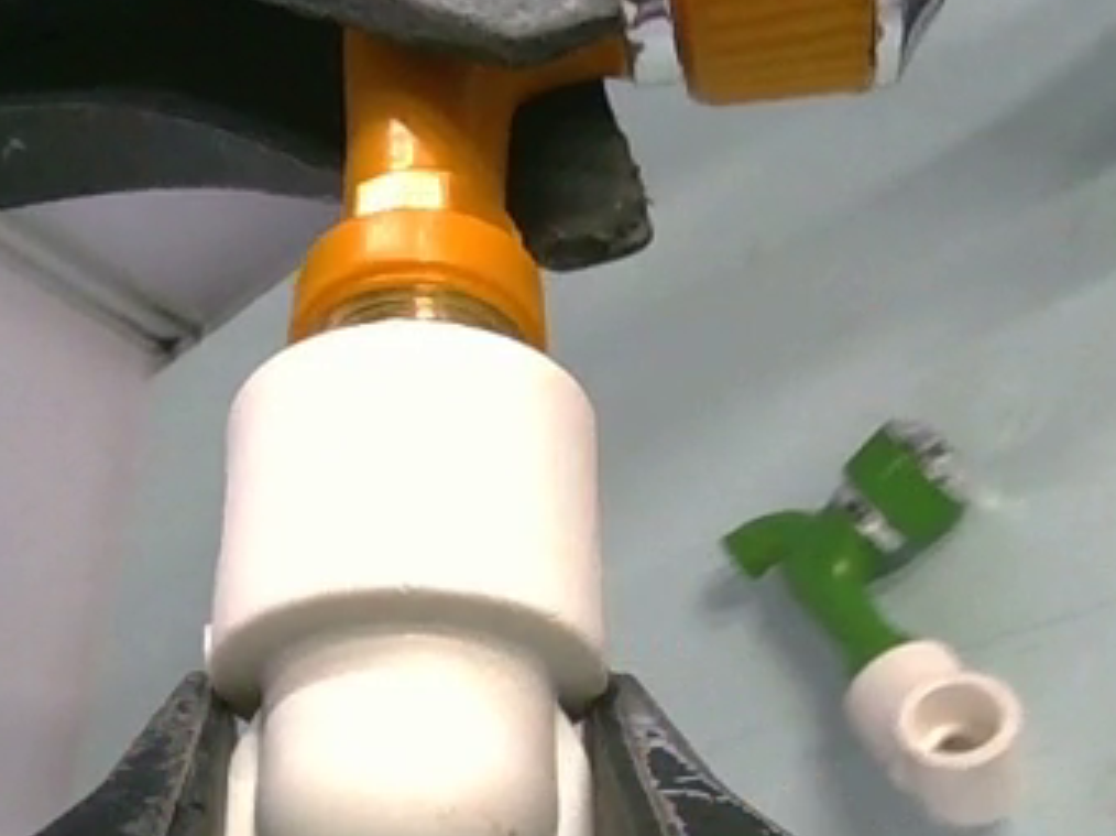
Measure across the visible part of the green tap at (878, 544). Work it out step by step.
Real size ≈ 6.2 cm
Opposite edges: (799, 599), (957, 491)
Size in pixels = sqrt((957 - 799)^2 + (599 - 491)^2) = 191 px
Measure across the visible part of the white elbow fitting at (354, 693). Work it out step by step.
Real size ≈ 3.4 cm
Opposite edges: (222, 693), (595, 693)
Size in pixels = 595 - 222 = 373 px
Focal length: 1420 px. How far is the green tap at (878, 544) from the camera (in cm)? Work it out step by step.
Depth = focal length * real size / size in pixels = 1420 * 6.2 / 191 = 46.1 cm
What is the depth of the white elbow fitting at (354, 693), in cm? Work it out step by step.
Depth = focal length * real size / size in pixels = 1420 * 3.4 / 373 = 12.9 cm
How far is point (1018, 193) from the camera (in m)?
0.525
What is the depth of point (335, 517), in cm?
12.3
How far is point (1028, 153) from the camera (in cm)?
52.9
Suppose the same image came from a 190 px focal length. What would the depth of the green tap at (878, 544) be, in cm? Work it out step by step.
Depth = focal length * real size / size in pixels = 190 * 6.2 / 191 = 6.2 cm
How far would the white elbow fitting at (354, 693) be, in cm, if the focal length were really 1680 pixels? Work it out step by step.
Depth = focal length * real size / size in pixels = 1680 * 3.4 / 373 = 15.3 cm
